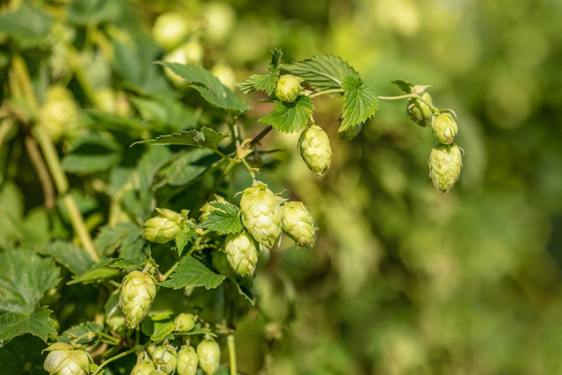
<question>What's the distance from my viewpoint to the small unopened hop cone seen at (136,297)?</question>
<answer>From where the picture was taken, the small unopened hop cone seen at (136,297) is about 31.6 cm away.</answer>
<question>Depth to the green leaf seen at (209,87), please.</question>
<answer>The distance between the lens and the green leaf seen at (209,87) is 38.5 cm.</answer>
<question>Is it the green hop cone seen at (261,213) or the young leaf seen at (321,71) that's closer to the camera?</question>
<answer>Weighing the green hop cone seen at (261,213) against the young leaf seen at (321,71) for camera distance, the nearer is the green hop cone.</answer>
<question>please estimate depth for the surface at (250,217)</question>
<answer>The z-distance from the camera to the surface at (250,217) is 32.3 cm.</answer>
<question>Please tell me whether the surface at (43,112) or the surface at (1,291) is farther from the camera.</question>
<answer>In terms of distance to the camera, between the surface at (43,112) and the surface at (1,291) the larger belongs to the surface at (43,112).</answer>
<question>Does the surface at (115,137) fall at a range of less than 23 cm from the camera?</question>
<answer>no</answer>
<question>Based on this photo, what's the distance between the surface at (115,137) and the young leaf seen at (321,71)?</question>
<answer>The straight-line distance between the surface at (115,137) and the young leaf seen at (321,71) is 19.3 cm.</answer>
